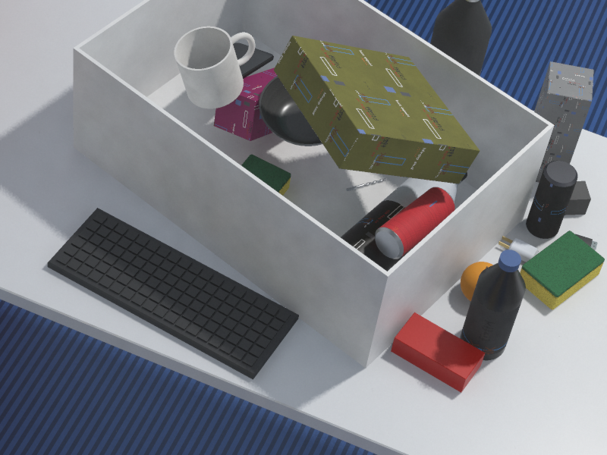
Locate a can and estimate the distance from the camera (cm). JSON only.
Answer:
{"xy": [551, 199], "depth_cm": 248.7}

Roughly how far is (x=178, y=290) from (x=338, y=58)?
41.4 centimetres

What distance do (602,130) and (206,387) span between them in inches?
49.07

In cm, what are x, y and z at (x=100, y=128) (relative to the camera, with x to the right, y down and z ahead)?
(-31.0, -15.1, 248.9)

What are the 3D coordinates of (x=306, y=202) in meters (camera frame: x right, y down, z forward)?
(0.004, -0.040, 2.555)

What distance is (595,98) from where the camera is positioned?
405.9 centimetres

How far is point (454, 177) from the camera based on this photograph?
2382 mm

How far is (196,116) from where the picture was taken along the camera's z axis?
2.645 m

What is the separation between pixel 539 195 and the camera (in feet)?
8.204

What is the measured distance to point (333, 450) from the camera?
3.330m

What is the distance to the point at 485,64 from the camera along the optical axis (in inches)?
161.25

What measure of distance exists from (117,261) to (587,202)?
749 millimetres

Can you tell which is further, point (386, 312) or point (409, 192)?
point (409, 192)

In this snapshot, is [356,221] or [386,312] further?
[356,221]

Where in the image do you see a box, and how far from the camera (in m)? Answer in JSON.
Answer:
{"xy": [438, 352], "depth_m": 2.358}

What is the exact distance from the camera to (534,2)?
13.981ft

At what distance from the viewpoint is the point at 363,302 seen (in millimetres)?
2276

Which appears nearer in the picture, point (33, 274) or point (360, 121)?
point (360, 121)

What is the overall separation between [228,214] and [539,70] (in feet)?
6.215
